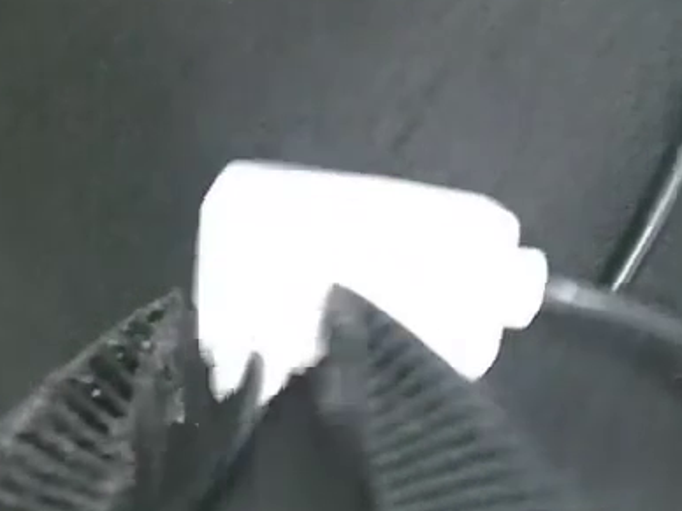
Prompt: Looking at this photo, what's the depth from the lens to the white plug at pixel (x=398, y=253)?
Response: 12.4 cm

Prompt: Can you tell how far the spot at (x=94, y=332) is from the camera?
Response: 13.8 cm

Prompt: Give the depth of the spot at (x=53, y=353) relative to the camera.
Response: 13.8 cm

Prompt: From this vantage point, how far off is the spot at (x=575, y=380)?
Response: 14.8 cm

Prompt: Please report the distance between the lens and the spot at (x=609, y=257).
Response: 14.5 cm

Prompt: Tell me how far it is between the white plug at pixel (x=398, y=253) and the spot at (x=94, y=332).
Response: 5.5 cm

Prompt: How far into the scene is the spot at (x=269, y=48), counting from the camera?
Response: 13.3 cm

